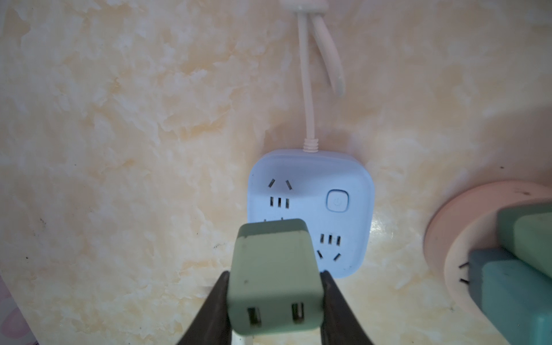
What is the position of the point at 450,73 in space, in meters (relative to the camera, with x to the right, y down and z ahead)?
(0.123, -0.066, 0.135)

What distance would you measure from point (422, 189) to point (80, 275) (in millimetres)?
447

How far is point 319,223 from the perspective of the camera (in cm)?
15.2

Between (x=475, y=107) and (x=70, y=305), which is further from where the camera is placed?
(x=70, y=305)

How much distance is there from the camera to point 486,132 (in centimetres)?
14.0

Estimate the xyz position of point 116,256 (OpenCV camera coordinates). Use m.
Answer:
(-0.211, 0.103, 0.257)

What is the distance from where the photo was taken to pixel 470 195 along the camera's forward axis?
0.474 ft

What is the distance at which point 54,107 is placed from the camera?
21.5 cm

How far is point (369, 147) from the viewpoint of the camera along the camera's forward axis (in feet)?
0.518

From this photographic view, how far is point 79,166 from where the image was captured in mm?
230

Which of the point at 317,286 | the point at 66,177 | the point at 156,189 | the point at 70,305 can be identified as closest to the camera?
the point at 317,286

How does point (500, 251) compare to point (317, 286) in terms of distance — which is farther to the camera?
point (500, 251)

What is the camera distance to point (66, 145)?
0.226 metres

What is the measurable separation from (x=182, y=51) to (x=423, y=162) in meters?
0.220

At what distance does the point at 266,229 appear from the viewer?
0.105 m

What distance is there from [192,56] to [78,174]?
20.3 cm

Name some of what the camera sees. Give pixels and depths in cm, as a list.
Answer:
- pale green plug [269,254]: 9.1 cm
- light blue square power strip [334,185]: 14.1 cm

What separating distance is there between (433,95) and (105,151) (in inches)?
12.49
